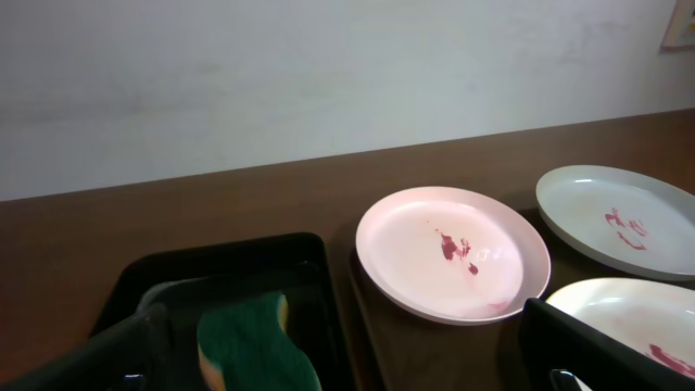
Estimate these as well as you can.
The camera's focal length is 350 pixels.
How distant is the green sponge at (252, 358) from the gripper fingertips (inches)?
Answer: 7.2 inches
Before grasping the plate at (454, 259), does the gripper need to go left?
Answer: no
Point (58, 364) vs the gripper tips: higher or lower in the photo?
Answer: lower
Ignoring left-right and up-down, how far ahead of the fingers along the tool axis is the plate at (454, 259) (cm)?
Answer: 22.5 centimeters
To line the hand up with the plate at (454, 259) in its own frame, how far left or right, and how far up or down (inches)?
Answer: 4.3 inches to the right and 5.7 inches down
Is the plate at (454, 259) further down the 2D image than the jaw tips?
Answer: no
